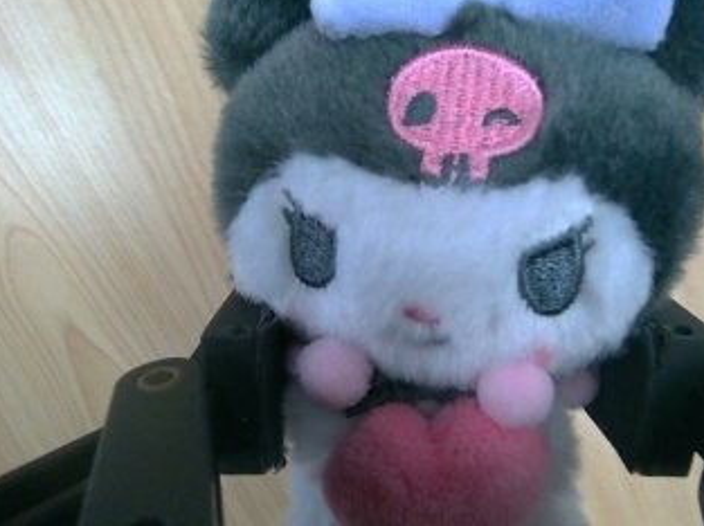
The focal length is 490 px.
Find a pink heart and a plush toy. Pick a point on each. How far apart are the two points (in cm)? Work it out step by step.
Pink heart: at (448, 468), depth ~ 6.6 cm
Plush toy: at (466, 174), depth ~ 6.4 cm
Difference across the image ~ 4.0 cm
Depth difference = 6.6 - 6.4 = 0.2 cm
Straight-line distance = sqrt(difference across the image**2 + depth difference**2) = sqrt(4.0**2 + 0.2**2) = 4.0 cm
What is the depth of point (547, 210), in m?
0.065
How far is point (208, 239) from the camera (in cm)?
19.1
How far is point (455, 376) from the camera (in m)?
0.073
